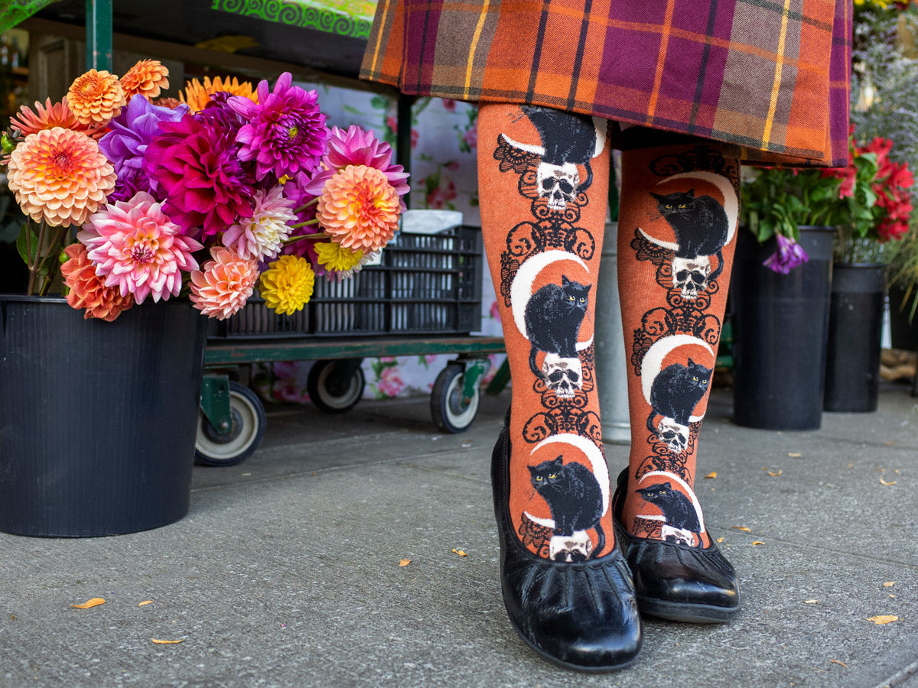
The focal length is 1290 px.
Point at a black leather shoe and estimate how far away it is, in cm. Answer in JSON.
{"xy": [564, 595], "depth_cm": 100.5}
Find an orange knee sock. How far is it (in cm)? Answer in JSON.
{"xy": [548, 317], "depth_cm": 104.0}
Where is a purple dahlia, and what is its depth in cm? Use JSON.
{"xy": [199, 175], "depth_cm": 119.8}
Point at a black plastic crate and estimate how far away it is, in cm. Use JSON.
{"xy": [385, 295], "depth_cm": 202.2}
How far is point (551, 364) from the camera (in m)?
1.040
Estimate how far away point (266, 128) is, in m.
1.213
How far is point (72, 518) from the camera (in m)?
1.296
